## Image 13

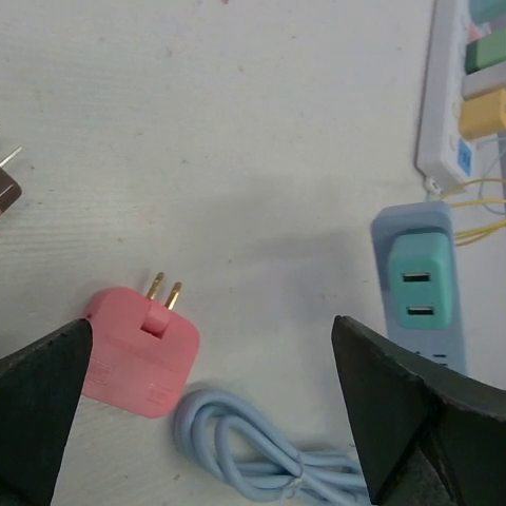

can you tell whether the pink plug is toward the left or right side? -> Left
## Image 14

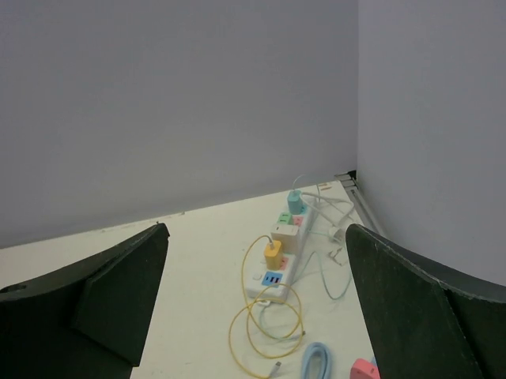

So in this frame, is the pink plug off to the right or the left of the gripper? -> Right
